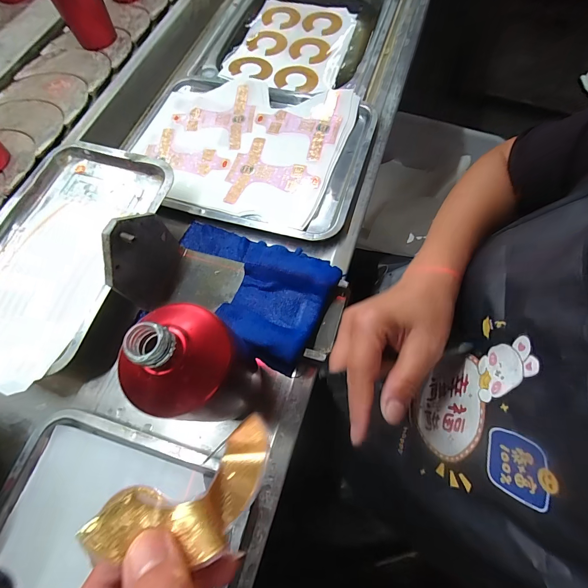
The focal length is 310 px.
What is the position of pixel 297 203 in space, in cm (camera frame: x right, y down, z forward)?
(0.5, -13.3, 45.8)

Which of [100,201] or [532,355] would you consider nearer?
[532,355]

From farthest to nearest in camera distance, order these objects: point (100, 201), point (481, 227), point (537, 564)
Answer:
point (100, 201)
point (481, 227)
point (537, 564)

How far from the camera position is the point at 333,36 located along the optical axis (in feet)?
2.126

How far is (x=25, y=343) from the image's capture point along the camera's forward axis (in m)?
0.353

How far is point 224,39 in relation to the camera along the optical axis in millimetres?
653

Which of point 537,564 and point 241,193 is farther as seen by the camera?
point 241,193

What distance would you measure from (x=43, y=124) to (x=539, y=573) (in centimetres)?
81.7

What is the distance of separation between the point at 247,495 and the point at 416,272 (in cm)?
20.6

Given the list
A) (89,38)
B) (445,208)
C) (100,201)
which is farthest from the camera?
(89,38)

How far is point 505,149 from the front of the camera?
0.340 meters

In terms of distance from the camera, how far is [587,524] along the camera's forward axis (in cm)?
15.7

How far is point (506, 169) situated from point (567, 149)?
0.214 ft

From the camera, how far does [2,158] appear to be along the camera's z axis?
0.504 meters

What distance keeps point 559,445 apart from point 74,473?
1.413 ft

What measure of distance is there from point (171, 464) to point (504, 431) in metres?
0.320

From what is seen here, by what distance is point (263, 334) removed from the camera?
0.346 meters

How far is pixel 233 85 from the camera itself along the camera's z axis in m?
0.575

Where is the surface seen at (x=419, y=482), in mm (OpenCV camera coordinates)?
(105, 158, 263)

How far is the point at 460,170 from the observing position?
3.369ft

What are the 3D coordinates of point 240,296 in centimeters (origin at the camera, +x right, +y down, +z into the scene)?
(-6.5, 0.3, 38.3)

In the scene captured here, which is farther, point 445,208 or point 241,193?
point 241,193

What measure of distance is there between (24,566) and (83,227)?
36.8cm
